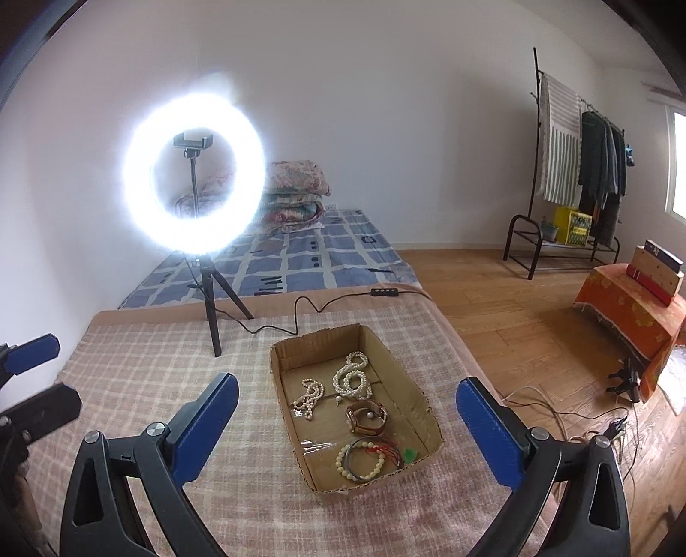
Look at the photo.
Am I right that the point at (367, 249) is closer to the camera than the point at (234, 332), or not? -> No.
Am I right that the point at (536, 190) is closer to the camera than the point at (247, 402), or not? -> No.
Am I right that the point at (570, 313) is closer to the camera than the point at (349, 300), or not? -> No.
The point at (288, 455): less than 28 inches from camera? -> Yes.
